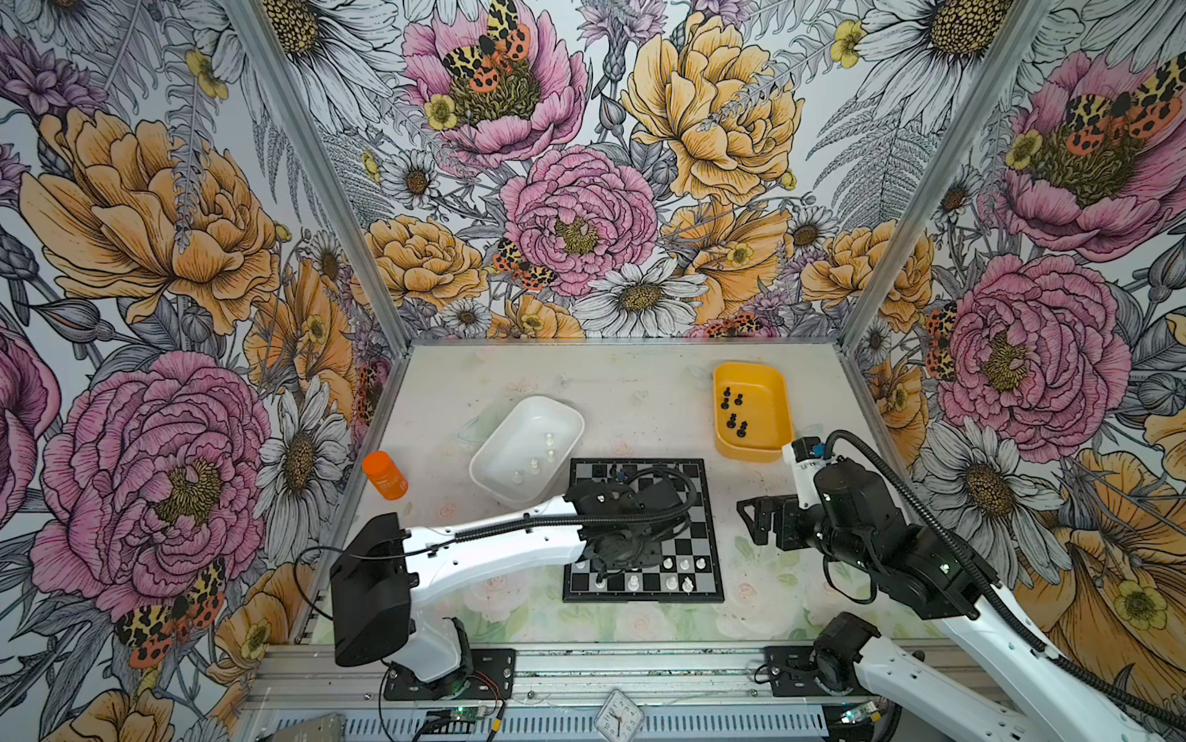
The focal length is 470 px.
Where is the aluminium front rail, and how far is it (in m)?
(700, 674), 0.768 m
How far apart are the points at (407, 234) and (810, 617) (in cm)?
111.2
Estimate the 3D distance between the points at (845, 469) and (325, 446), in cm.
93.9
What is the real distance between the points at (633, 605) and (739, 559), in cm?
21.7
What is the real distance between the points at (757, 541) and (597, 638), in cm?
34.1
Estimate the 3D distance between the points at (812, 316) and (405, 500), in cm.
108.0
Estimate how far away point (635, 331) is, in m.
1.280
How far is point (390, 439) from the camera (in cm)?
106.0
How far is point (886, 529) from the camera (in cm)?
50.7
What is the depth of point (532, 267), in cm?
111.9
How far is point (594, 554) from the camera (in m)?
0.535
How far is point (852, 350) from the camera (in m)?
1.290
